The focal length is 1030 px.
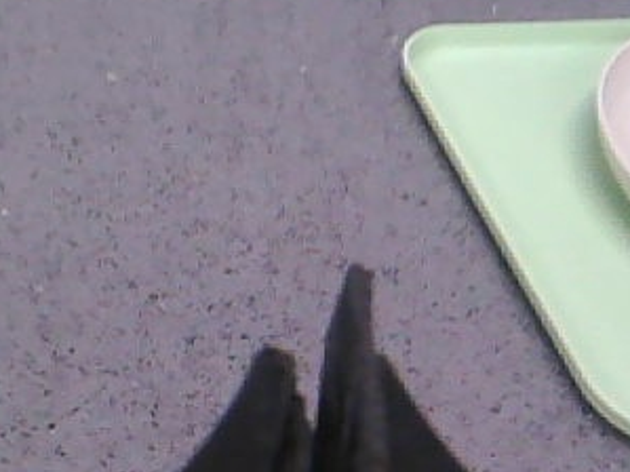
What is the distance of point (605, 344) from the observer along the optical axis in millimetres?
390

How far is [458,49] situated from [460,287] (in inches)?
7.11

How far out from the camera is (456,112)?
1.631ft

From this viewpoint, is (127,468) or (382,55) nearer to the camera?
(127,468)

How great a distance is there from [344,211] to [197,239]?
2.55 inches

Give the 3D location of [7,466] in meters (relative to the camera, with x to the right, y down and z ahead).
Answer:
(-0.094, 0.071, 0.324)

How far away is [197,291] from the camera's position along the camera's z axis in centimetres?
39.0

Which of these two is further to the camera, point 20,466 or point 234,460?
point 20,466

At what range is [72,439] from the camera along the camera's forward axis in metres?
0.334

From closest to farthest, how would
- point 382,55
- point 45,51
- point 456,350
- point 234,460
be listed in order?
point 234,460 → point 456,350 → point 45,51 → point 382,55

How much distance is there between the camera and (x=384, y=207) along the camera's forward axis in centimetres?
44.1

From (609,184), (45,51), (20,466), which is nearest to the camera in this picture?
(20,466)

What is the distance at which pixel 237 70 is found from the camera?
1.670 feet

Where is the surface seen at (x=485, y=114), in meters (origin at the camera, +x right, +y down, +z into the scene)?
(0.083, -0.059, 0.499)

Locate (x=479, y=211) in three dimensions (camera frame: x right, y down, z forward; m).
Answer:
(0.071, -0.011, 0.445)

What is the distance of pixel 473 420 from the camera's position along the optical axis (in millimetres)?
358

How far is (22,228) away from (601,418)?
229 mm

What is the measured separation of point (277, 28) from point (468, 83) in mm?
107

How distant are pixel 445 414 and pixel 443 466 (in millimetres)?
271

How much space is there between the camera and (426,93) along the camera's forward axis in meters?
0.490

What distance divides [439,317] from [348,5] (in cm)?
24.2

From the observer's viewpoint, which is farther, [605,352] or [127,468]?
[605,352]

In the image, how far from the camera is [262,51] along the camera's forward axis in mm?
526
